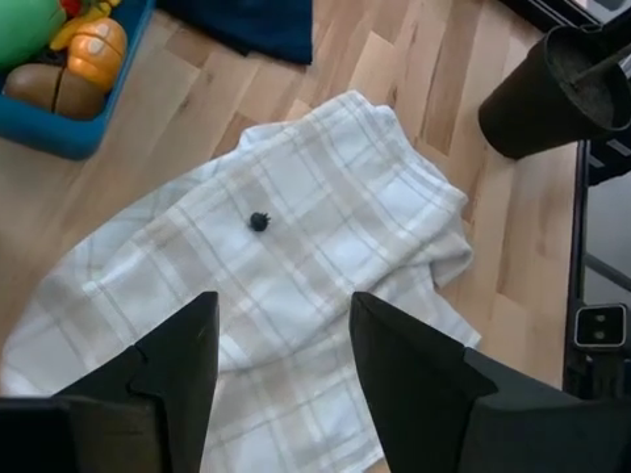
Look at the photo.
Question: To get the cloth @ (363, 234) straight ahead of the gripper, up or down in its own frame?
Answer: down

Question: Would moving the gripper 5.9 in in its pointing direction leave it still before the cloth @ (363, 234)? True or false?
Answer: true

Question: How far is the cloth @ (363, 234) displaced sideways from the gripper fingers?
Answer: 84 mm to the right

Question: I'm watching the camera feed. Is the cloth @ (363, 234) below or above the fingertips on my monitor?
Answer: above

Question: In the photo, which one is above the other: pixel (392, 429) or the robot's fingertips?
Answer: the robot's fingertips

